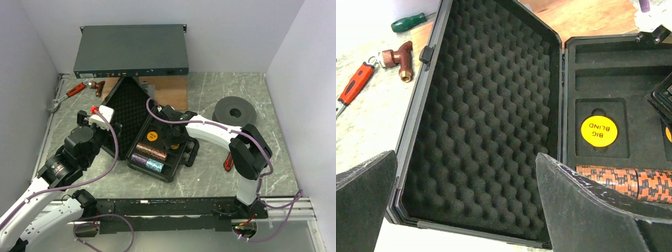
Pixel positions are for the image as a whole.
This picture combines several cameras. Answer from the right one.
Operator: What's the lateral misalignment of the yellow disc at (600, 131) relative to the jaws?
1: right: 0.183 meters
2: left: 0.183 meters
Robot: 1
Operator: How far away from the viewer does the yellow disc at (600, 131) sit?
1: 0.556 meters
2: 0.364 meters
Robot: 2
